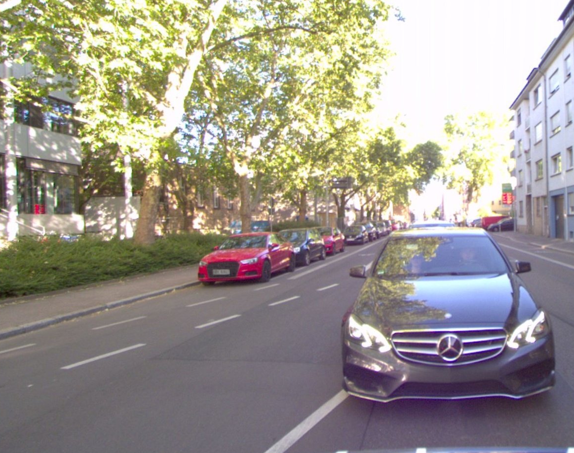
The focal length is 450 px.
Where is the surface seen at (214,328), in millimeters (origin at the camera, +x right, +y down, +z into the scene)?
(-1042, 1711, 8212)

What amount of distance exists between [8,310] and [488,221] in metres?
53.0

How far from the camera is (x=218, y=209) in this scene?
56056 mm

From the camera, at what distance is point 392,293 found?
4482mm

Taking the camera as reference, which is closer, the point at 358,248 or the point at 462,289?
the point at 462,289

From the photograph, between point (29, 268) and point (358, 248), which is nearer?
point (29, 268)

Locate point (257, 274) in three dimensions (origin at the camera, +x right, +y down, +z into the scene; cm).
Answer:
(-58, 130, 1286)

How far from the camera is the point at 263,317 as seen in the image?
8.86m

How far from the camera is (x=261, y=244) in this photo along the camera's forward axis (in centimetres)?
1600

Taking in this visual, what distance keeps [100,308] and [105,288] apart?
9.52ft

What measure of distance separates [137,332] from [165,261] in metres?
7.98

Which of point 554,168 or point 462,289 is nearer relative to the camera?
point 462,289

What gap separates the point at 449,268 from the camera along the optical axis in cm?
639

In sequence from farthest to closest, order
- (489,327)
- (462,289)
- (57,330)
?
(57,330)
(462,289)
(489,327)

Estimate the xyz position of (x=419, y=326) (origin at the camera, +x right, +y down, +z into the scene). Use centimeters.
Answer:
(107, 81, 346)

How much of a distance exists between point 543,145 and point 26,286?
3078cm

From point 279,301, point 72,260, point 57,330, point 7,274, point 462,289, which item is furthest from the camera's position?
point 72,260

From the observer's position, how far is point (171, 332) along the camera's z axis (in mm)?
8299

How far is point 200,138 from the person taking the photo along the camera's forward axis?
44.1 metres

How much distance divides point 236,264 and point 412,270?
25.8 ft

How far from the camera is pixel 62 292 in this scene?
12.8 metres

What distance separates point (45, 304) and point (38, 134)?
20.9 m

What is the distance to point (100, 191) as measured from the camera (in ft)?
158
